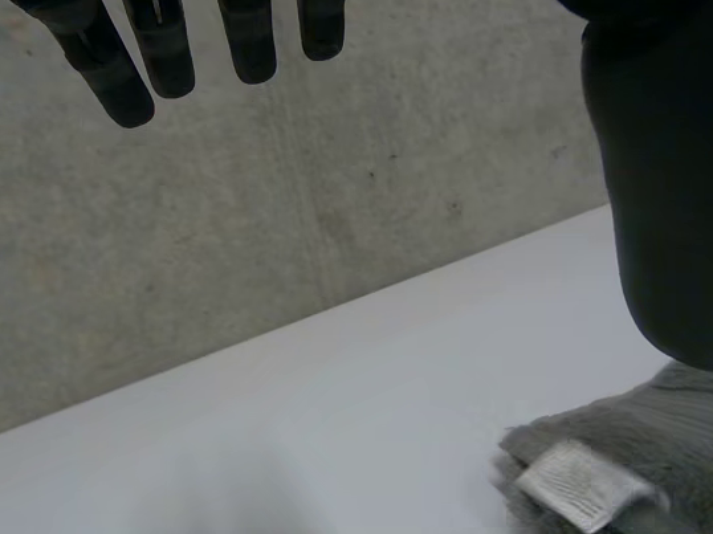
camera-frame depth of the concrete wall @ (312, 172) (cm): 65
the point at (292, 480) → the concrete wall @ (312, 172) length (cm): 41
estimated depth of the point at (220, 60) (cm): 59
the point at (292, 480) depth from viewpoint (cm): 33
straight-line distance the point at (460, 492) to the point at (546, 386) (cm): 12
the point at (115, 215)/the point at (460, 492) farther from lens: point at (115, 215)
